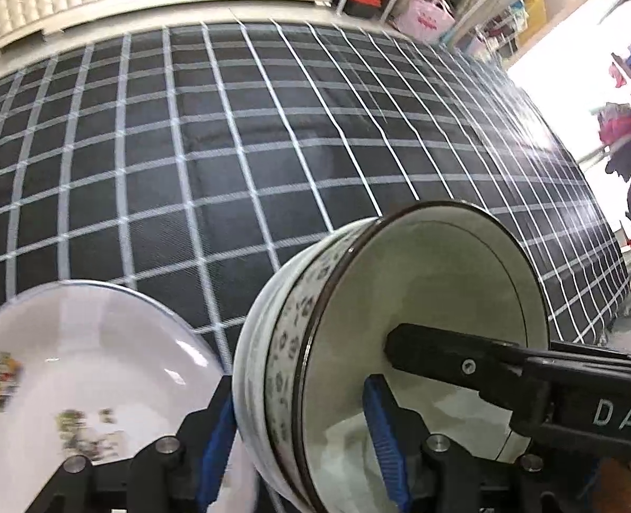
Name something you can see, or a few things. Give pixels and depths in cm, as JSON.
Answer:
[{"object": "white plate", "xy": [83, 374], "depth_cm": 13.9}, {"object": "black grid tablecloth", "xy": [242, 151], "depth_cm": 26.2}]

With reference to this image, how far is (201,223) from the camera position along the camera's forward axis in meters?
0.224

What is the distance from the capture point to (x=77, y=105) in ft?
0.774

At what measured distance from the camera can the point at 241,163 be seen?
257 mm

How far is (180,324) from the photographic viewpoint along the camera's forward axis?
0.148 m

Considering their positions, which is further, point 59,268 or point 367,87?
point 367,87

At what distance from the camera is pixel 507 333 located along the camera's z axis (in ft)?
0.391

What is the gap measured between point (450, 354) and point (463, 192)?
0.276 m

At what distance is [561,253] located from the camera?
0.370 metres

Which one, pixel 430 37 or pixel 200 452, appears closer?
pixel 200 452

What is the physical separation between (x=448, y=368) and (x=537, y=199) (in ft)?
1.400

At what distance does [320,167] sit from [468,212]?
192mm

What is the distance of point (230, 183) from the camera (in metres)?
0.246

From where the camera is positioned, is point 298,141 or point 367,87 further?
point 367,87

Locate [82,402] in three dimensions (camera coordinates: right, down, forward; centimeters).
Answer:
(-12.9, 7.7, 13.2)

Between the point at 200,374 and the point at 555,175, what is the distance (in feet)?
2.090

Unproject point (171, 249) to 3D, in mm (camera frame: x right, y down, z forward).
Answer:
(-99, -7, 210)

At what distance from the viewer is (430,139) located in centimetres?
35.5
